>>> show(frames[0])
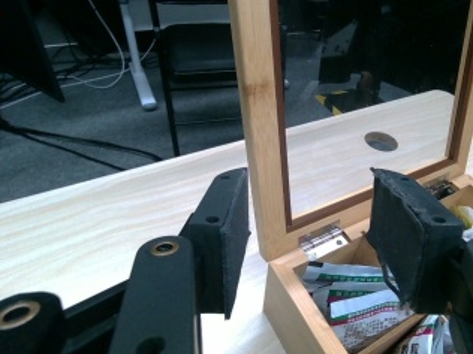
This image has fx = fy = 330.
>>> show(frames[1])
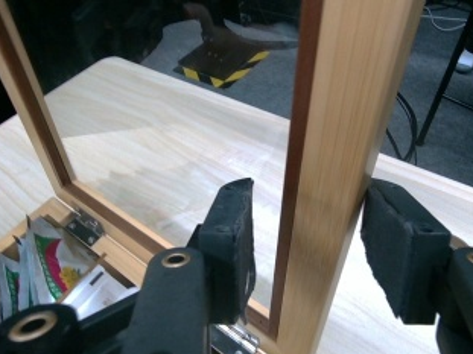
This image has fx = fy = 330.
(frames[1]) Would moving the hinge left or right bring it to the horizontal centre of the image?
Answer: Right
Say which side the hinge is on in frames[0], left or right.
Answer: Right
